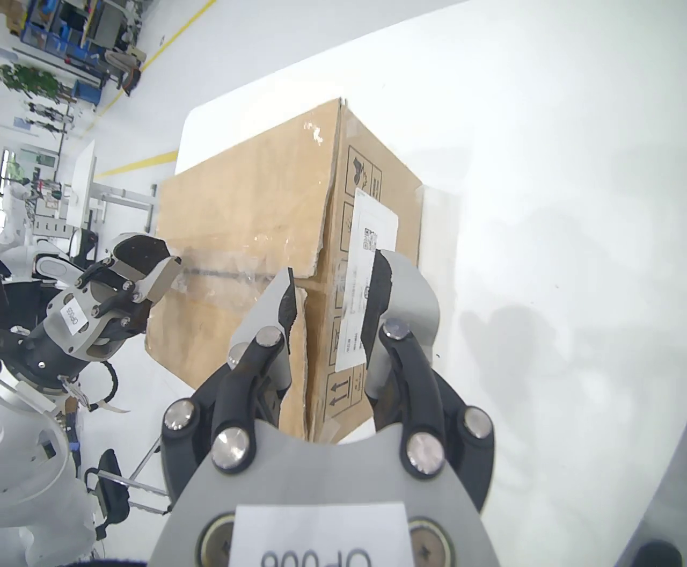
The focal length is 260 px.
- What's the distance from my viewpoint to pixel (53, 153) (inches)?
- Pixel (53, 153) is at a depth of 185 in.
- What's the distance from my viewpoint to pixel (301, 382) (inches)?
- Pixel (301, 382) is at a depth of 6 in.
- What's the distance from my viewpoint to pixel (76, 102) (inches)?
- Pixel (76, 102) is at a depth of 172 in.
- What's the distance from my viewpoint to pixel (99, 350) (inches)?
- Pixel (99, 350) is at a depth of 9 in.
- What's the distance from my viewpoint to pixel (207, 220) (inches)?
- Pixel (207, 220) is at a depth of 10 in.
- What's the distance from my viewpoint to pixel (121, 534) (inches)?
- Pixel (121, 534) is at a depth of 93 in.
